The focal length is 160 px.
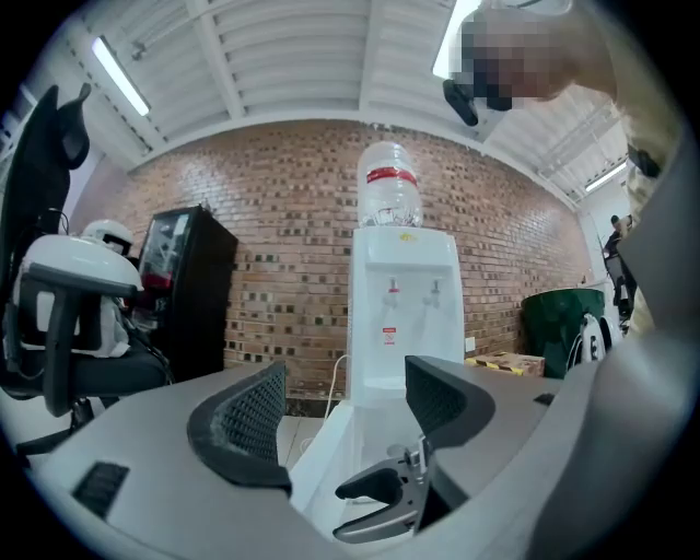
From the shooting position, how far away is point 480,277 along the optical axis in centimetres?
104.3

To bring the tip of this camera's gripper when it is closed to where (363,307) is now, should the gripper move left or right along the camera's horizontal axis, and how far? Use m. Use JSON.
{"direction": "right", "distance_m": 0.029}

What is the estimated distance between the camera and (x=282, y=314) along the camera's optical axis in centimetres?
90.0

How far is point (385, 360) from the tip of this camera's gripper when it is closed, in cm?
31.8

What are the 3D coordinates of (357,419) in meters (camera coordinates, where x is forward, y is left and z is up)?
(0.317, -0.022, -0.332)

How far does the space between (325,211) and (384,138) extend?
3.364 ft

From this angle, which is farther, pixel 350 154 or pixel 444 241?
pixel 350 154

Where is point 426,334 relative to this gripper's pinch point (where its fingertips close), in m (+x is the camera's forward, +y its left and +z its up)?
(0.283, -0.195, -0.092)

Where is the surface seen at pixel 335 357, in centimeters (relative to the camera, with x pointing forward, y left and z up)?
(87.2, 7.1, -44.3)

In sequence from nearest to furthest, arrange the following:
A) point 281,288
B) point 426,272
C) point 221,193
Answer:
point 426,272 → point 281,288 → point 221,193

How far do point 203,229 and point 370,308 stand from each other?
838 millimetres

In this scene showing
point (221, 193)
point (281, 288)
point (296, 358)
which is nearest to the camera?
point (296, 358)

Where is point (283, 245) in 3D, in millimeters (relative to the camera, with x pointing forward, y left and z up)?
(982, 400, 205)

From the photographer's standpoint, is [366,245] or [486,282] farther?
[486,282]

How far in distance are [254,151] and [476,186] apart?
6.859 feet

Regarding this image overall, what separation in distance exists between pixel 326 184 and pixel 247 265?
0.779 metres

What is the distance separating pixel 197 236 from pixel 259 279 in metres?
0.423

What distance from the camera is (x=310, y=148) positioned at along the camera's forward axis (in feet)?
3.828

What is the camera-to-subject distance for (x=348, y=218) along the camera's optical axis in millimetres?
1050

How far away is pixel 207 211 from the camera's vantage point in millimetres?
626

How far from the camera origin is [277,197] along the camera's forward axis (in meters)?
1.049

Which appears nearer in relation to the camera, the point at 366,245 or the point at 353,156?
the point at 366,245

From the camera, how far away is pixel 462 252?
42.12 inches

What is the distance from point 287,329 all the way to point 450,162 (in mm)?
2007

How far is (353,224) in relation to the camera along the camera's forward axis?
1.044 metres

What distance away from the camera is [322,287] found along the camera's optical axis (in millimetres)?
949

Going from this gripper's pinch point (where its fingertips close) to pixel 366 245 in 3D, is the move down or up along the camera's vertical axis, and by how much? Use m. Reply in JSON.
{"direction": "up", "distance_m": 0.136}
